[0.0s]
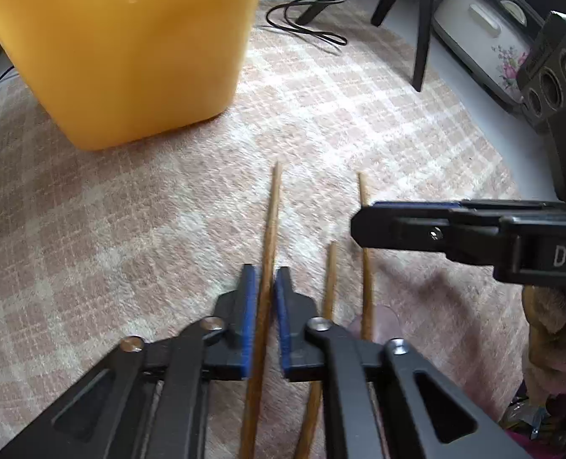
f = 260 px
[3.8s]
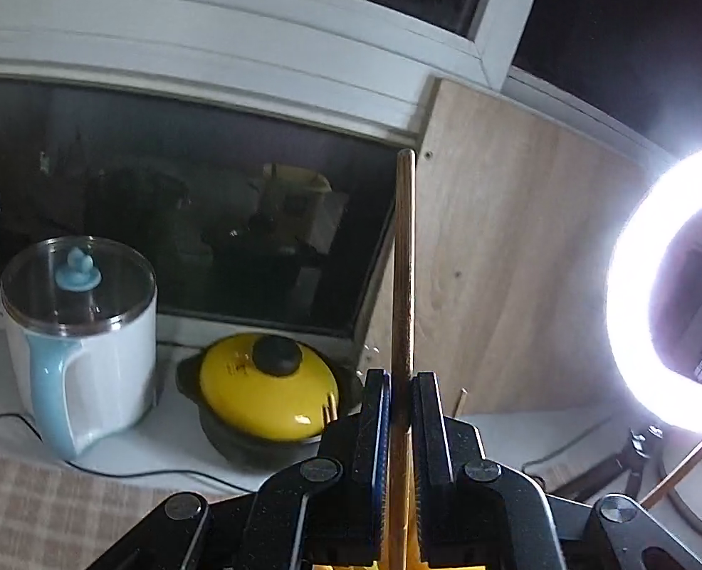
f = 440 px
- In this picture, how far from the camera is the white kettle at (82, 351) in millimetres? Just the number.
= 319
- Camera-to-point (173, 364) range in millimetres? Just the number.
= 521
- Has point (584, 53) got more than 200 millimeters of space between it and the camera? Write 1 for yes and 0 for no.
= 1
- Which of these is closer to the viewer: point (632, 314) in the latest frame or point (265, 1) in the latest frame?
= point (632, 314) in the latest frame
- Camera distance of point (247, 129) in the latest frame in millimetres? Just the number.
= 473
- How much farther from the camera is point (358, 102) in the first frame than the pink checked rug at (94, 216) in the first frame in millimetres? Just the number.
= 75
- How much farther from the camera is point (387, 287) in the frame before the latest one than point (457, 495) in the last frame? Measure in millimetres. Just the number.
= 69
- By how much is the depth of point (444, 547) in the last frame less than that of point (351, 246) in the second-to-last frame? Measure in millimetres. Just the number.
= 79
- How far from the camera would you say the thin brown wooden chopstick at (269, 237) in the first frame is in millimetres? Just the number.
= 135
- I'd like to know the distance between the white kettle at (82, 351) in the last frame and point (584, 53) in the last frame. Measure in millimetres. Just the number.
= 679
